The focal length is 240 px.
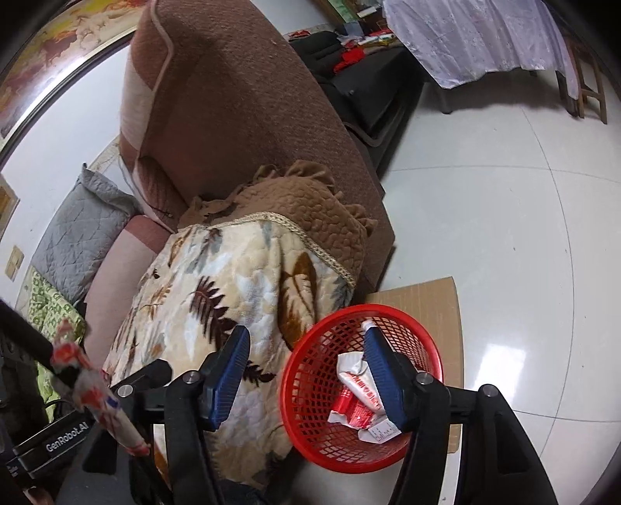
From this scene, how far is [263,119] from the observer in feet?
1.12

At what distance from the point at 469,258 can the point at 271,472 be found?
695mm

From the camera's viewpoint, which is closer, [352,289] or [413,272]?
[352,289]

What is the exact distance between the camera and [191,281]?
389 millimetres

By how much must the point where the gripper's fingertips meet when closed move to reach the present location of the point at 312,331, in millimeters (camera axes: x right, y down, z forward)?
(8, 49, 191)

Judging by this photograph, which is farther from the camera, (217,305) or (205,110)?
(205,110)

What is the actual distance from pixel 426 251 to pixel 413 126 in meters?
0.92

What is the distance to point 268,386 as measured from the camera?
0.33 metres

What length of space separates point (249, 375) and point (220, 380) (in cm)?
26.4

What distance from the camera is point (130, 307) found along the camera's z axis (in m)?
0.69

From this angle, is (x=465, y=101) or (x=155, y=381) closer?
(x=155, y=381)

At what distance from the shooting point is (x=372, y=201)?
554 mm

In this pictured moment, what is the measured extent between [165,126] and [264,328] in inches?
24.41

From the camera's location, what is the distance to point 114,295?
0.71 metres

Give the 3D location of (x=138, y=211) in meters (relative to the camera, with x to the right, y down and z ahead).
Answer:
(-0.762, -0.260, 0.867)

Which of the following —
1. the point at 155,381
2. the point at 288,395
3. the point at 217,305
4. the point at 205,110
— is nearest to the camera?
the point at 155,381

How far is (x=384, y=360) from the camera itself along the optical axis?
92 mm

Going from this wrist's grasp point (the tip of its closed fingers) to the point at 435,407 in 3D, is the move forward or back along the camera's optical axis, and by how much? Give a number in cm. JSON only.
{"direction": "back", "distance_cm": 7.0}

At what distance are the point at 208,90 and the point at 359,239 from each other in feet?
1.34

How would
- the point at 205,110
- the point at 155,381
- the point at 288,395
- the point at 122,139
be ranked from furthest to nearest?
1. the point at 122,139
2. the point at 205,110
3. the point at 288,395
4. the point at 155,381

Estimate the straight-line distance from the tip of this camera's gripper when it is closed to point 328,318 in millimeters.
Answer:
193

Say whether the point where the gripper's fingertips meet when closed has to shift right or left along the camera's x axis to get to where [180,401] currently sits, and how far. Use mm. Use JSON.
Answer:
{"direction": "left", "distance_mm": 43}

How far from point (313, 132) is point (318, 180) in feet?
0.35

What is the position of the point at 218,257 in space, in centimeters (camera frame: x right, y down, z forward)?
(-14.4, -1.9, 37.2)

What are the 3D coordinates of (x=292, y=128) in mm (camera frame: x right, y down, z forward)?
(-25, -247, 368)

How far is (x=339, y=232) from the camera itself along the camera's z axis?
0.39m

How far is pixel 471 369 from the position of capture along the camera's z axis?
39.4 cm
